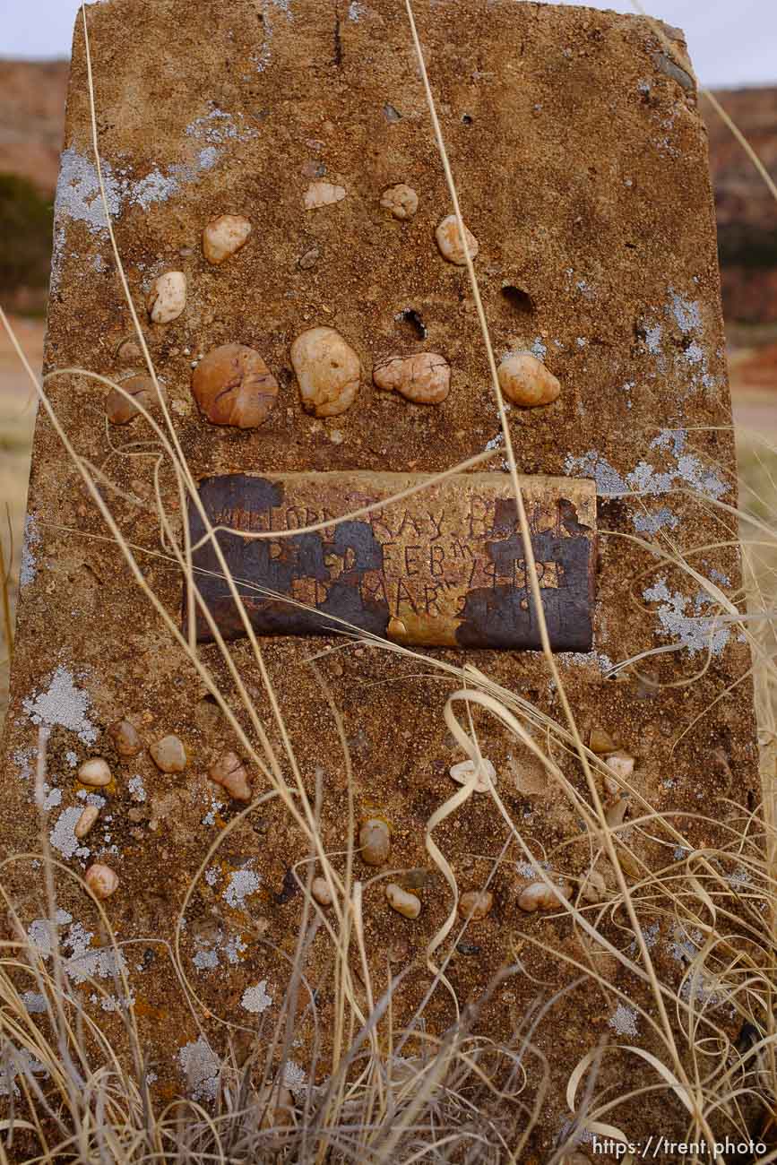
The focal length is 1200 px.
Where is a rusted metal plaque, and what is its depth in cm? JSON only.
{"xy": [397, 557], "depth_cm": 58.8}
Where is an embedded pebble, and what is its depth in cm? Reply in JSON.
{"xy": [325, 372], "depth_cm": 59.8}
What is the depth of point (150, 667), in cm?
58.8
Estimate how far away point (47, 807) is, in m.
0.58
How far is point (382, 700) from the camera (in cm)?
59.3
